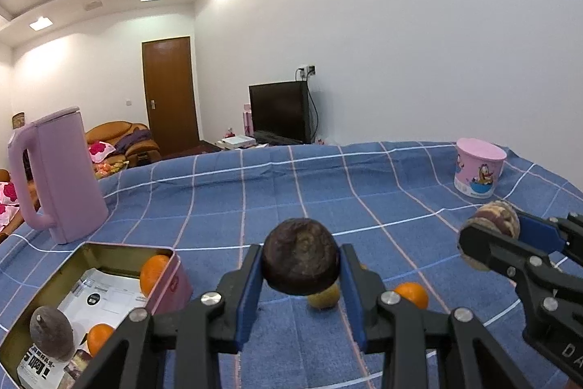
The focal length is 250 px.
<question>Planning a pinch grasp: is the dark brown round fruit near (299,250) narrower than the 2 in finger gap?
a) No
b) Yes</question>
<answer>b) Yes</answer>
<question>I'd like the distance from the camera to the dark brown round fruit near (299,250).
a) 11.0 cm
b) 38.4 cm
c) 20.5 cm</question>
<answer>a) 11.0 cm</answer>
